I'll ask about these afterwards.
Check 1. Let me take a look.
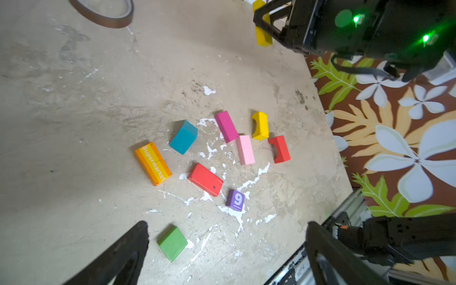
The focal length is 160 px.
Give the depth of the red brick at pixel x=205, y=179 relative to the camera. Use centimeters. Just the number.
27.7
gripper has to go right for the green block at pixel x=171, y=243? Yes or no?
no
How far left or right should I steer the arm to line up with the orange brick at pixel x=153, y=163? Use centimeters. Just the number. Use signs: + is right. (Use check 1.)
-10.7
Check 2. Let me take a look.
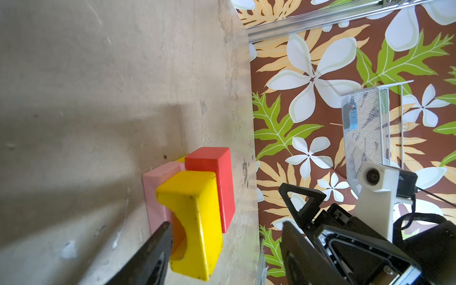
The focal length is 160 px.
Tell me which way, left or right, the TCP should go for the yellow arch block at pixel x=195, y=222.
left
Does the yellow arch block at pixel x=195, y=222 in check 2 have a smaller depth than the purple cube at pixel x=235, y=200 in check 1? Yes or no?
yes
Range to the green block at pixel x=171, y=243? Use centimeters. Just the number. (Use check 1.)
22.6
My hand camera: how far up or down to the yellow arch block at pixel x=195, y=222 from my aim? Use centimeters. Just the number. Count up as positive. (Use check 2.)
0.7
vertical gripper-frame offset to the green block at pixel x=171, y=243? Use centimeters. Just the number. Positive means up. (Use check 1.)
-13.5
